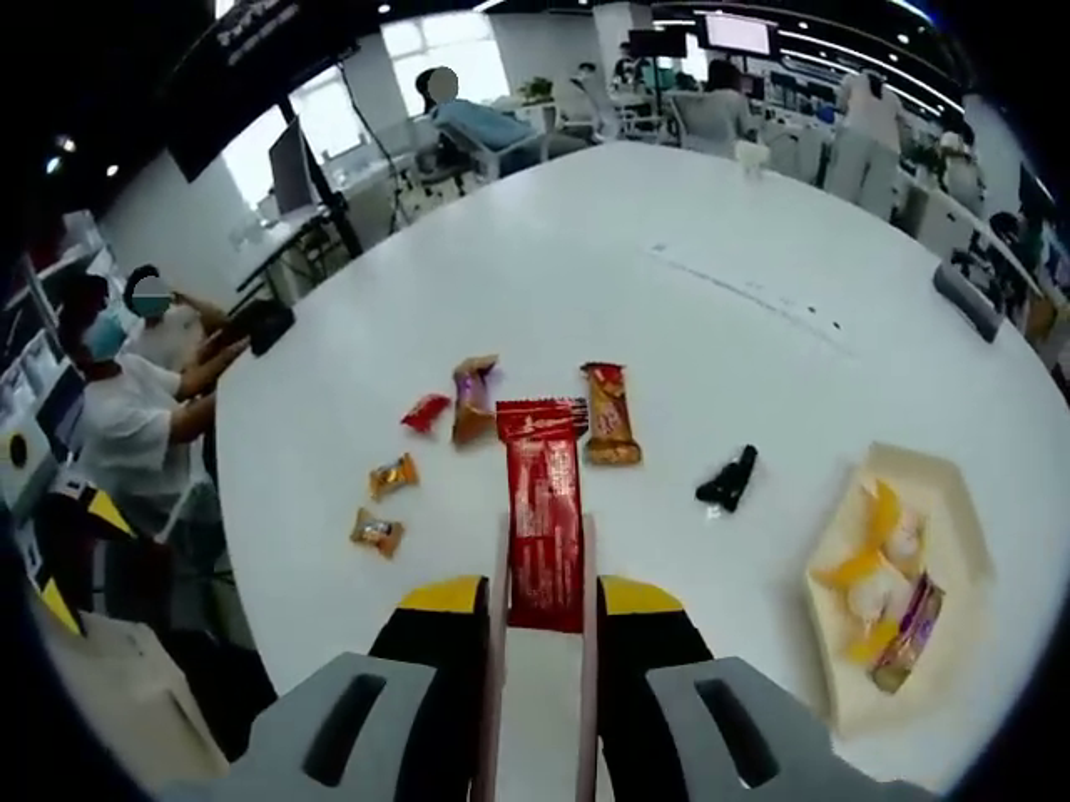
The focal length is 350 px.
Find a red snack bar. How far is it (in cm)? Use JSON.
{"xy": [537, 430], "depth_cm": 13.7}
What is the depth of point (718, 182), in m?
0.516
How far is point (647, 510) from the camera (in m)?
0.209
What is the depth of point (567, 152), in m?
1.544
